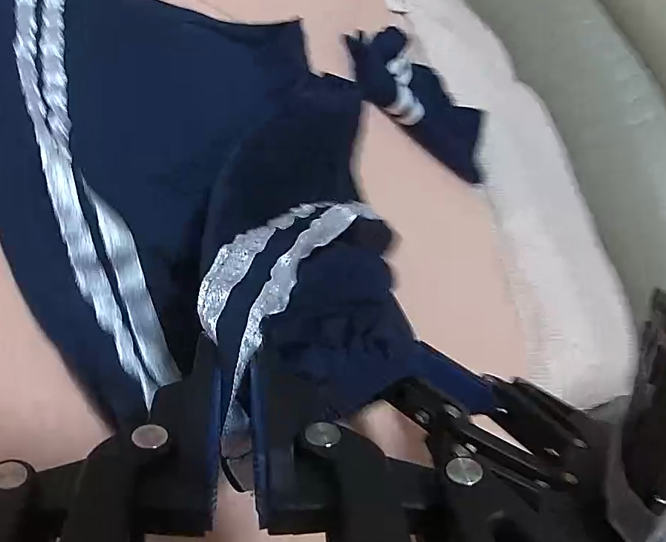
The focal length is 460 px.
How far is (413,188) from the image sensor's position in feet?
1.38

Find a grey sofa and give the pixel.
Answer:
[611, 67]

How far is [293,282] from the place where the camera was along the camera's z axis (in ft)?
0.59

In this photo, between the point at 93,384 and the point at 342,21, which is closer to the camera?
the point at 93,384

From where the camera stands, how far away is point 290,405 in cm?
9.1

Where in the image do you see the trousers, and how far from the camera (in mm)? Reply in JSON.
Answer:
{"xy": [130, 122], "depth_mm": 191}

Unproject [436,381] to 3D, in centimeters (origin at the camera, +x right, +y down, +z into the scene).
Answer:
(5.0, 5.2, 21.0)

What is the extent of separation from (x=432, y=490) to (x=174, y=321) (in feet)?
0.41

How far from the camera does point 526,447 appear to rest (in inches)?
7.88

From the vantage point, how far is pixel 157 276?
172 millimetres

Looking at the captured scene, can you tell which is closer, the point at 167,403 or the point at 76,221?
the point at 167,403

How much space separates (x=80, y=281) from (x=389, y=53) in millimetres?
409

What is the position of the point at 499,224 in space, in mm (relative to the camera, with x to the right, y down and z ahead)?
(211, -53, 551)

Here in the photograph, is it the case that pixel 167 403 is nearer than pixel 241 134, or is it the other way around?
pixel 167 403

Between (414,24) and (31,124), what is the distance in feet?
2.25

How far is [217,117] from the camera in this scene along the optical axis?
9.27 inches

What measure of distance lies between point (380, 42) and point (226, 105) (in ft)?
0.88

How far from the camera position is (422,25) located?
2.247ft

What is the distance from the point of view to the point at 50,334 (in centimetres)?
13.6
